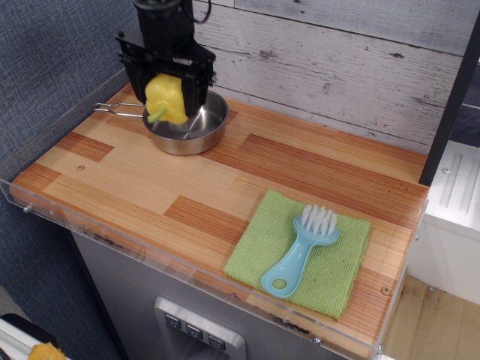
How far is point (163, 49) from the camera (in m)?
0.402
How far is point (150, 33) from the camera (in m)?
0.396
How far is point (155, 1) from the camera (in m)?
0.373
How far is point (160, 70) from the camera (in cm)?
42.9
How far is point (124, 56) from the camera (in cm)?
42.8
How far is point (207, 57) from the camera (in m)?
0.399
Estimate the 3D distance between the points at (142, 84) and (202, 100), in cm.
6.0
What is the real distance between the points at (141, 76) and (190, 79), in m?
0.062
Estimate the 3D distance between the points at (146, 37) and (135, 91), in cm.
6.6
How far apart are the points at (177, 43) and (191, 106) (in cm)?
5.9
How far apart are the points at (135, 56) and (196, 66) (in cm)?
6.5
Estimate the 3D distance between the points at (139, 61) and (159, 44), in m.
0.040
